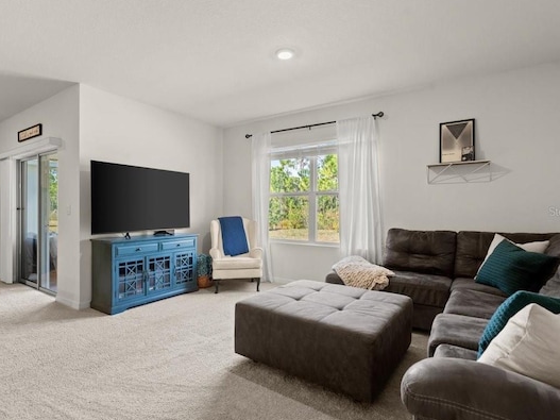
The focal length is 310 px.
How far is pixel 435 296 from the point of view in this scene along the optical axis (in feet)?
9.03

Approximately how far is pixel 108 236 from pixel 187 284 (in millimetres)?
1145

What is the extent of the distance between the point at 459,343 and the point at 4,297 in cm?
484

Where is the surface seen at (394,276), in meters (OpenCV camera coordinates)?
(1.05, 0.62, 2.97)

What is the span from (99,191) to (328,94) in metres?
2.86

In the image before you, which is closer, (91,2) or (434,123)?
(91,2)

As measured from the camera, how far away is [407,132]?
3739mm

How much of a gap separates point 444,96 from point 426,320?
7.79 feet

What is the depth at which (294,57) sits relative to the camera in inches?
113

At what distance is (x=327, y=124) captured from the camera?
14.0ft

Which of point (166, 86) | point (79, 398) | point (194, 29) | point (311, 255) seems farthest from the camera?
point (311, 255)

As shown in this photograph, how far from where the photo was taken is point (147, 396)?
5.88 ft

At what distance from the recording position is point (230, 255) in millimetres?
4417

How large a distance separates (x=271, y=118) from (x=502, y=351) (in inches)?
165

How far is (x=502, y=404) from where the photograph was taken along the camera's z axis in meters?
0.86

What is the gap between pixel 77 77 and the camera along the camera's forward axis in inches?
124

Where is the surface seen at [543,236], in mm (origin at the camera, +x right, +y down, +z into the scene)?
(2326, 235, 2931)

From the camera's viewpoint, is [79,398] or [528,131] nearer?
[79,398]

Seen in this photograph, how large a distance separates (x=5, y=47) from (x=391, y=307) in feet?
12.1

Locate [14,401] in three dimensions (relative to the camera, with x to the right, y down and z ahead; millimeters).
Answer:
(-1508, 1084, 1696)

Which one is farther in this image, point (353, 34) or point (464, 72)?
point (464, 72)

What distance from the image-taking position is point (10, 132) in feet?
14.8

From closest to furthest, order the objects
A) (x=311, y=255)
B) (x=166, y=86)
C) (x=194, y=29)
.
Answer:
1. (x=194, y=29)
2. (x=166, y=86)
3. (x=311, y=255)
